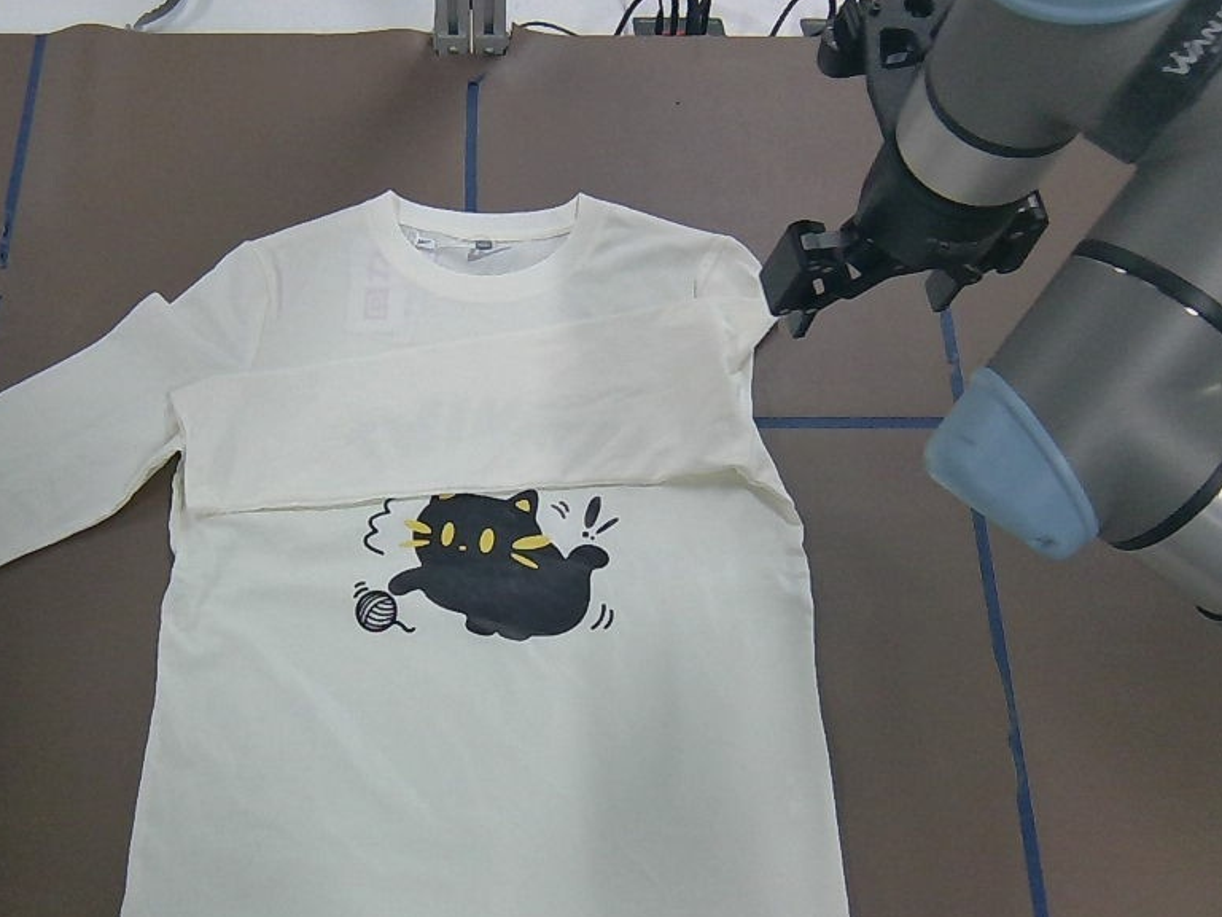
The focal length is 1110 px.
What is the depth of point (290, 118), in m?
1.01
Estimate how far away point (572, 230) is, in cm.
96.3
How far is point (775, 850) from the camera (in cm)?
78.2
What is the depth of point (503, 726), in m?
0.81
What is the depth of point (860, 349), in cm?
93.0
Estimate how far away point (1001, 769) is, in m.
0.80
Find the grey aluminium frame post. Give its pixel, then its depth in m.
(471, 21), 0.989 m
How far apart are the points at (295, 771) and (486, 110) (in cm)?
61.7
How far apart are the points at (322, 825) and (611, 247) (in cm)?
53.2
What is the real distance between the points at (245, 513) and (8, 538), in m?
0.18
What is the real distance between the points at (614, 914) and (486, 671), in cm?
19.4
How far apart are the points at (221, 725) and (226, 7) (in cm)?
81.8
